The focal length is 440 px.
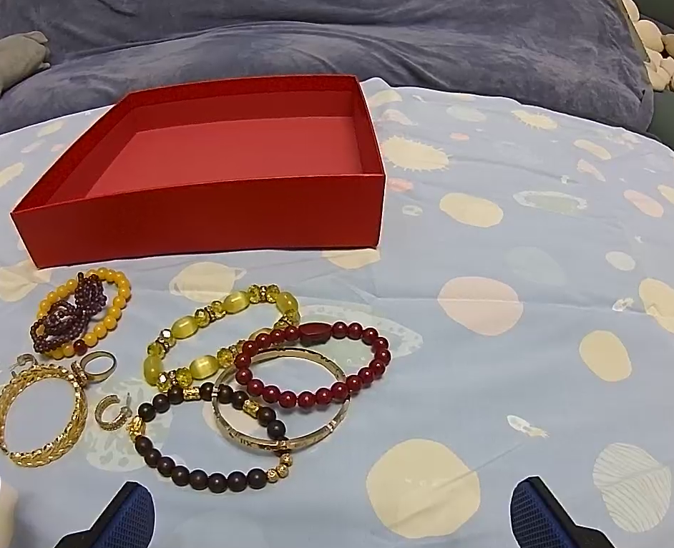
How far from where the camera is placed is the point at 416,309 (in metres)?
0.235

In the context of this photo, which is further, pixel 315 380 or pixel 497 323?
pixel 497 323

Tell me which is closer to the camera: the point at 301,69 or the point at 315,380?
the point at 315,380

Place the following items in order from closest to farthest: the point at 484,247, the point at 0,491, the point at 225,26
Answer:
the point at 0,491, the point at 484,247, the point at 225,26

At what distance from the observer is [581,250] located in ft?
0.945

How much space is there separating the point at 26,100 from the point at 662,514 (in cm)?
132.9

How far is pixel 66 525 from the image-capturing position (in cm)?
13.7

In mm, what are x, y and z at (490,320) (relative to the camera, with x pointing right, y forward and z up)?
(83, 230, -23)

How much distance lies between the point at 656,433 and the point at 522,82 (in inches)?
39.88

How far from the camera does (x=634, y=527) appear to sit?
0.137 meters

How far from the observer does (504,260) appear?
0.272m

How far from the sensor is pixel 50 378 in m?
0.195

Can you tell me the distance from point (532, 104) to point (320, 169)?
86.9 centimetres

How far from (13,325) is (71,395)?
8.5 centimetres

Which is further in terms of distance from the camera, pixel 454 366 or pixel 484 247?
pixel 484 247

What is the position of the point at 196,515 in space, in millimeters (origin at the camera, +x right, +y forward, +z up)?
(-55, 147, -91)

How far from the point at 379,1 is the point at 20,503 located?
1.410 meters

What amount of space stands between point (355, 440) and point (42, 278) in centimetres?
23.8

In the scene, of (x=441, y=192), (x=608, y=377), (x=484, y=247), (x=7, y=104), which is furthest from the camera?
(x=7, y=104)

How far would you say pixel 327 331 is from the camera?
215 millimetres

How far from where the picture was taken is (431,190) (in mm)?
335

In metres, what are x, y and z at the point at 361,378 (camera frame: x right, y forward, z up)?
(0.011, 0.194, -0.047)

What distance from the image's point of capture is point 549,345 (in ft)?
0.713
